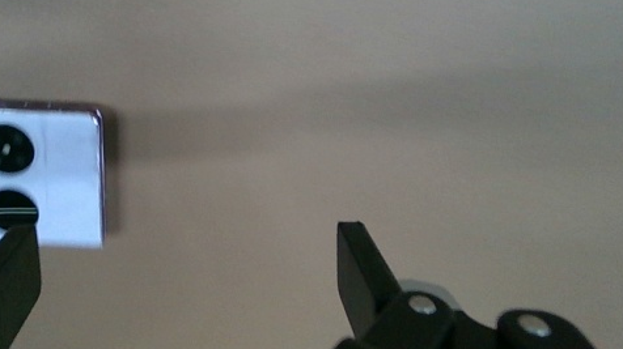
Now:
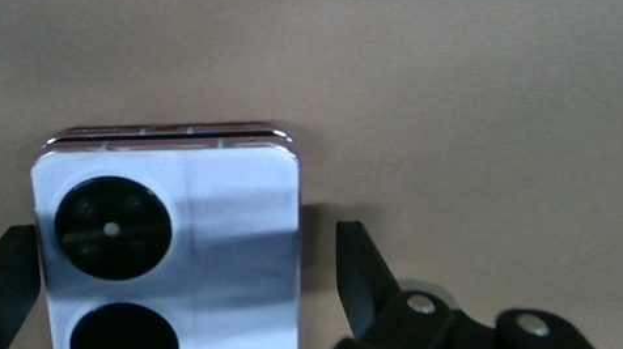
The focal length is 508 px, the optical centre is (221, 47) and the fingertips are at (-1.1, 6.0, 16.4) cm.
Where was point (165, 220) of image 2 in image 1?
[31, 145]
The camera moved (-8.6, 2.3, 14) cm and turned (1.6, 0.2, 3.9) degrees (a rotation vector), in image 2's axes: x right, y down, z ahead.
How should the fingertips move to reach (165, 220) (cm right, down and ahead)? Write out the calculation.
Match in image 1: (31, 145)
Lens distortion: small
Corrected for the turn = (31, 145) rotated by (-1.6, -0.2, -3.9) degrees = (35, 173)
Disparity in x = 35 - 165 = -130 px
Pixels from centre = 35 - 221 = -186 px
Depth = (focal length * move right - pixels from centre * move ahead) / disparity = (508 * (-8.6) - (-186) * 14) / (-130) = (-4368.8 - (-2604)) / (-130) = -1764.8 / (-130) = 13.6 cm
Right of the camera = (x - centre x) * depth / focal length = (165 - 221) * 13.6 / 508 = -1.5 cm
Down from the camera = (y - centre y) * depth / focal length = (220 - 47) * 13.6 / 508 = 4.6 cm
From the fingertips = (right, down, depth) - fingertips = (-1.5, 4.6, 13.6) - (-1.1, 6.0, 16.4) = (-0.4, -1.4, -2.8) cm
Between the fingers? maybe
